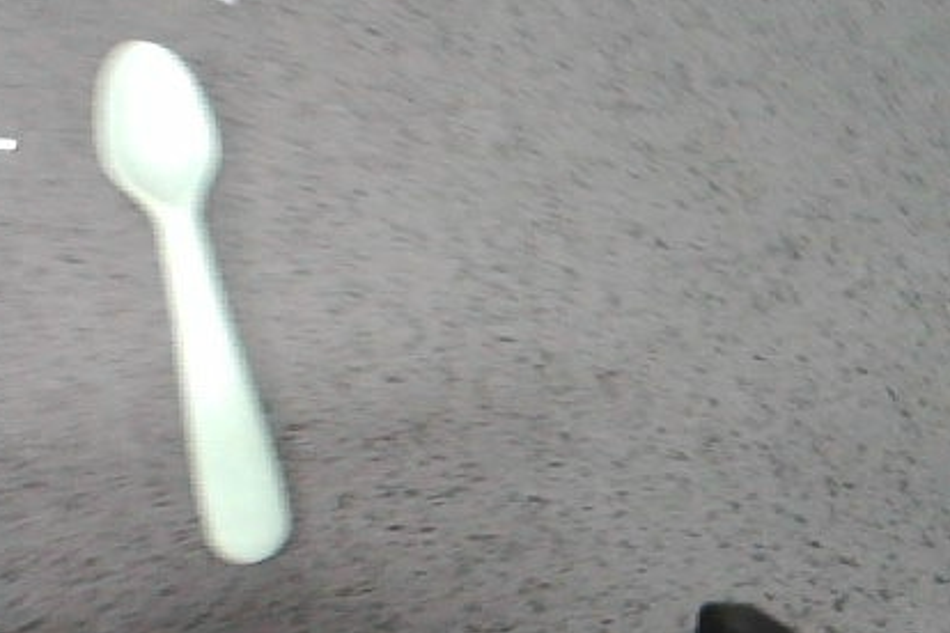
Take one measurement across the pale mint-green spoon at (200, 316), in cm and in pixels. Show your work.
Physical size ≈ 16.0 cm
Endpoints: (132, 41), (261, 557)
Size in the image = sqrt((261 - 132)^2 + (557 - 41)^2) = 532 px
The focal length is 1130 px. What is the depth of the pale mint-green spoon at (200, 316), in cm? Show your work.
Depth = focal length * physical size / size in the image = 1130 * 16.0 / 532 = 34.0 cm
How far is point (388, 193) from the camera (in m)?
0.35
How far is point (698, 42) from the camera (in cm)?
38.1
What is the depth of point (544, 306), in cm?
34.4
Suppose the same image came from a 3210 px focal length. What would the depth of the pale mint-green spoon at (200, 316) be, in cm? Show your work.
Depth = focal length * physical size / size in the image = 3210 * 16.0 / 532 = 96.5 cm
